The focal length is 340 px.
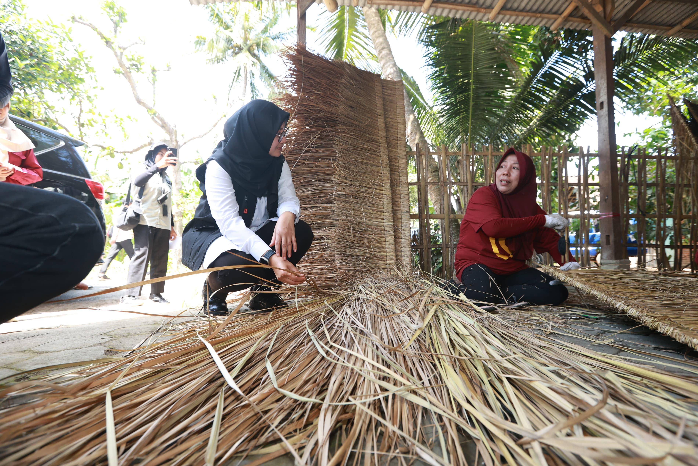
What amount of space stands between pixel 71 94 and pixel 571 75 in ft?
33.0

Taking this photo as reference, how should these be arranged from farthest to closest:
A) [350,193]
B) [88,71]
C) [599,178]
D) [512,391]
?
1. [88,71]
2. [599,178]
3. [350,193]
4. [512,391]

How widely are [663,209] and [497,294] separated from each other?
3344mm

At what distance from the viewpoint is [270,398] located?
85 cm

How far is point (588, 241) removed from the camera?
3908 millimetres

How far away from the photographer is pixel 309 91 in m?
2.93

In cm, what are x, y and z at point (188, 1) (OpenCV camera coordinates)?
(-150, -217, 322)

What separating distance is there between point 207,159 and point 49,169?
2.42 metres

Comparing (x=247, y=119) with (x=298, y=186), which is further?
(x=298, y=186)

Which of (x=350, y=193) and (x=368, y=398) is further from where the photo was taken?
(x=350, y=193)

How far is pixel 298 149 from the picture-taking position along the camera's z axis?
2.91m

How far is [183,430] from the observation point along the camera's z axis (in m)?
0.76

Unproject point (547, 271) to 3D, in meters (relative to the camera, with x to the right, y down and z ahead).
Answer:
(1.29, 0.25, 2.23)

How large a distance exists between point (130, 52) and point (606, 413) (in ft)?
46.7

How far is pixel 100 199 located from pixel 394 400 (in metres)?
4.39

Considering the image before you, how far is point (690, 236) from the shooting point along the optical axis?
402 centimetres

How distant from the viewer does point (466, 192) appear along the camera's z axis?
366cm

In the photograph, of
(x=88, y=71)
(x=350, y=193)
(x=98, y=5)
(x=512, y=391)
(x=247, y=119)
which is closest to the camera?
(x=512, y=391)

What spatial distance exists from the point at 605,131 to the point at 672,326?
2.93 metres

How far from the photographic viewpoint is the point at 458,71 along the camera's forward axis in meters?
5.85

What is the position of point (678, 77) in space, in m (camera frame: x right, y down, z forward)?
(6.65, -3.14, 6.97)

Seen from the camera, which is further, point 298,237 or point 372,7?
point 372,7

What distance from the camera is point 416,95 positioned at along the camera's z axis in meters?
8.32
